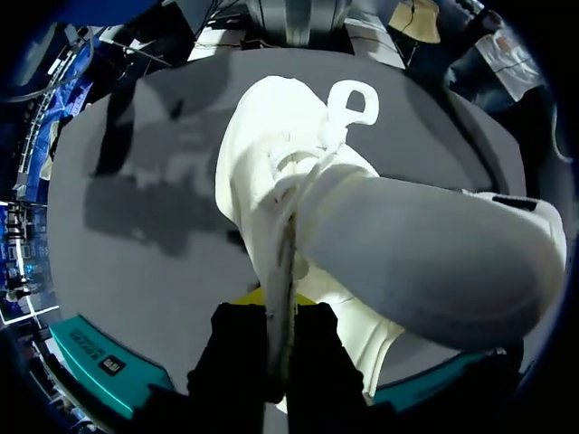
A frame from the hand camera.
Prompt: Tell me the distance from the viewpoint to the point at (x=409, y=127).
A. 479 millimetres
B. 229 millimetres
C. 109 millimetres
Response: B

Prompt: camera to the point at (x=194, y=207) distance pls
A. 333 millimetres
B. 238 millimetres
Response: B

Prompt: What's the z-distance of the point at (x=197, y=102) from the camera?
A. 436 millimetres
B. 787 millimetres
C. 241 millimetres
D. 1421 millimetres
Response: C

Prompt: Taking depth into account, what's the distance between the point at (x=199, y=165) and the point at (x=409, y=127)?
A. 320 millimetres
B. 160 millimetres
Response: A

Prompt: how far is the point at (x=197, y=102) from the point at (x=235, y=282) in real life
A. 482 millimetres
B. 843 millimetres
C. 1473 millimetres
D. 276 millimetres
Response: D

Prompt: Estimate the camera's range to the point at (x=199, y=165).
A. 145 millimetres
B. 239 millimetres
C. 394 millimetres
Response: B

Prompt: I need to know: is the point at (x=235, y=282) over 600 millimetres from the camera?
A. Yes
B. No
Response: B

